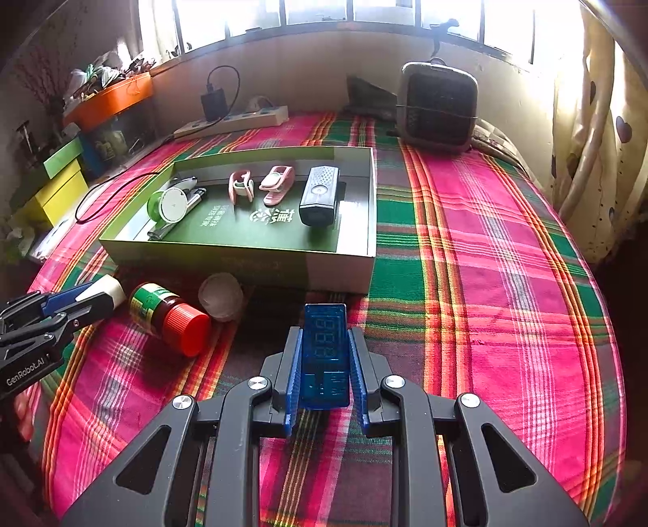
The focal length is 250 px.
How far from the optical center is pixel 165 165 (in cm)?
34.7

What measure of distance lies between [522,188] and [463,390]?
12.18 inches

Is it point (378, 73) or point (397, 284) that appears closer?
point (397, 284)

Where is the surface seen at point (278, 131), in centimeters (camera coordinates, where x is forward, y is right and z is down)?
(38.5, -7.7, -24.8)

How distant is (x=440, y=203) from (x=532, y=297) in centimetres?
12.6

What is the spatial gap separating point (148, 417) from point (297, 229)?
0.581 ft

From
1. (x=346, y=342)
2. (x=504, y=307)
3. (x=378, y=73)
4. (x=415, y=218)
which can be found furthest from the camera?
(x=378, y=73)

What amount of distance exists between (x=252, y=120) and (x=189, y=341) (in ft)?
1.434

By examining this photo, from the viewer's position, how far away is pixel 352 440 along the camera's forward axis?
0.333 ft

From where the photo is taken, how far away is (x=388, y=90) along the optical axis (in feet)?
1.316

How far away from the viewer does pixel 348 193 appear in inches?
8.98

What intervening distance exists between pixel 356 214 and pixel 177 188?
17.1cm

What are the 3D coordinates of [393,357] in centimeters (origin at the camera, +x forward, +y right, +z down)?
(12.9, 3.9, 4.7)

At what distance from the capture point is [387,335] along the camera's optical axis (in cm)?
13.8

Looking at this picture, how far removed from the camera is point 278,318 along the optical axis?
150 millimetres

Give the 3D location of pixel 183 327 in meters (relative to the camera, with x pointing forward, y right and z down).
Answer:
(0.117, -0.075, 0.030)

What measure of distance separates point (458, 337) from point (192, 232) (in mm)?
229

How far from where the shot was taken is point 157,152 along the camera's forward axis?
0.417 metres

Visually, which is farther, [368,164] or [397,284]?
[368,164]

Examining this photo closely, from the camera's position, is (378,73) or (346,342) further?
(378,73)

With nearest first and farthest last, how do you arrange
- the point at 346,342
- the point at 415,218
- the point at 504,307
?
the point at 346,342
the point at 504,307
the point at 415,218

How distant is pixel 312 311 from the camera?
0.409 feet

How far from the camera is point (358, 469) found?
0.299 ft
